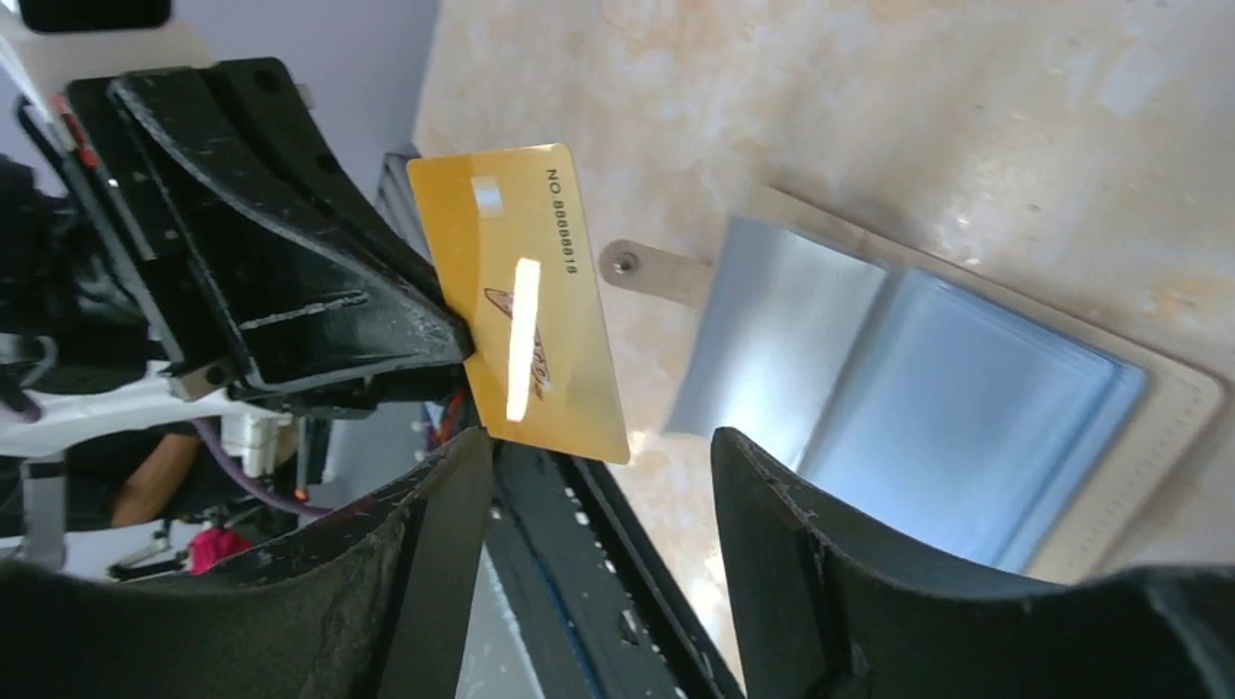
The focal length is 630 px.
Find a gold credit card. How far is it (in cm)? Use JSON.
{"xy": [500, 204], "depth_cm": 15.4}
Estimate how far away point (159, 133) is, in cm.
17.6
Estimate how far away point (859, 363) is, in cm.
21.1
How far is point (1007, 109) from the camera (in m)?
0.180
